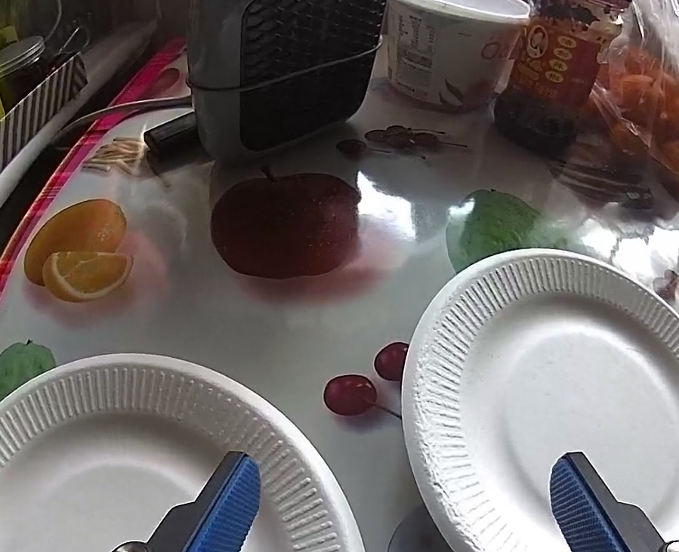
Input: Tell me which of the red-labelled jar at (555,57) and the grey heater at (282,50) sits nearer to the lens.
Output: Going with the grey heater.
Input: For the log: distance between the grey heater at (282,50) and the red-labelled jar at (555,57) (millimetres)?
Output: I'd say 173mm.
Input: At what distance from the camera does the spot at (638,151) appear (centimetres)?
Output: 30cm or so.
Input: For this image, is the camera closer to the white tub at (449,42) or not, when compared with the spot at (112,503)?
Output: No
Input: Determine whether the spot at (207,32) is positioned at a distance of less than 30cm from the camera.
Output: Yes
